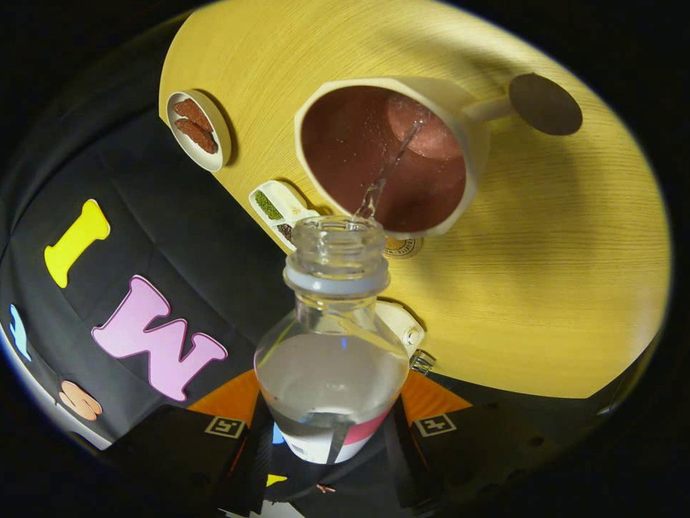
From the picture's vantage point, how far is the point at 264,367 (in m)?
0.08

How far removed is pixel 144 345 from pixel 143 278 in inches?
8.39

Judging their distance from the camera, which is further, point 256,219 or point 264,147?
point 256,219

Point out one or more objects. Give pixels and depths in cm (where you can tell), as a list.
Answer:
- round printed sticker [402,247]: 28.1 cm
- tabletop [549,288]
- cup [463,137]

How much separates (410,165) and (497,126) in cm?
7.4

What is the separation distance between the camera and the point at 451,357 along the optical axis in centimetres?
46.8

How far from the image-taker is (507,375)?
0.35 meters

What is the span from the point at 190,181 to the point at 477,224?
66.0 centimetres

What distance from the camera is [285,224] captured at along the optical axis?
391 millimetres

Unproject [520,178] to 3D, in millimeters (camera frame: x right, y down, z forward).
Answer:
(127, -67, 124)

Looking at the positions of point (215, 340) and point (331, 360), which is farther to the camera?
point (215, 340)

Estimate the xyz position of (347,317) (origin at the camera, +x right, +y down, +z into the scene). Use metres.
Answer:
(0.001, 0.023, 0.078)

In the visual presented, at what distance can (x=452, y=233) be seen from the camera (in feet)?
0.70

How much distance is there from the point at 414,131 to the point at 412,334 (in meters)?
0.33

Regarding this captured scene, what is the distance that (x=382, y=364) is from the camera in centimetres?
7.9

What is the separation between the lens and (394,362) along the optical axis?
0.08 m

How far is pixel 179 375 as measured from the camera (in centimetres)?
45.5

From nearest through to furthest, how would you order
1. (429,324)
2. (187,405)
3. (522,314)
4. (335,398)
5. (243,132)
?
1. (335,398)
2. (522,314)
3. (243,132)
4. (429,324)
5. (187,405)
